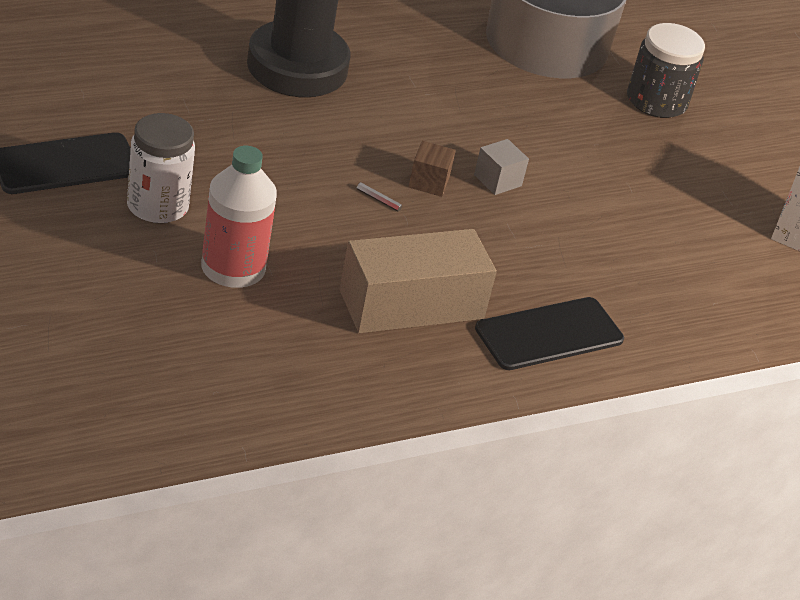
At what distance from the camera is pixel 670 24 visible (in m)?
2.205

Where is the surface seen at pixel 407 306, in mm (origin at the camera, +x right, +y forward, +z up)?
(8, 1831, -7)

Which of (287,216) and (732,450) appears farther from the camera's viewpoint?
(287,216)

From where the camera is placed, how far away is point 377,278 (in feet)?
5.897

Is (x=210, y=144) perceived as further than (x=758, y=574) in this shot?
Yes

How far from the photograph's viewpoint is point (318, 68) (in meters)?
2.119

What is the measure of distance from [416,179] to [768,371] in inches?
21.45

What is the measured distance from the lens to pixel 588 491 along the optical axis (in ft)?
5.330

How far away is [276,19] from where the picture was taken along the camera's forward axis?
2.107 m

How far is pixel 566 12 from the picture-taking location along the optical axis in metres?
2.364

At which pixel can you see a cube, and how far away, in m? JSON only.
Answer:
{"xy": [501, 166], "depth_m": 2.022}

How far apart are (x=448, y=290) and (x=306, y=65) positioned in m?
0.428

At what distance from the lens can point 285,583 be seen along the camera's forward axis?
153.5 cm

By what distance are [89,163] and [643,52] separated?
0.705 m

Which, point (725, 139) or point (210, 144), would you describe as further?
point (725, 139)

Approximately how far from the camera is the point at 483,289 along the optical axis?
6.071 feet

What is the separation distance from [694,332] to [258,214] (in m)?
0.500

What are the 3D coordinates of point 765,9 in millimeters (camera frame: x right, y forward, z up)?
(513, 2462, 408)
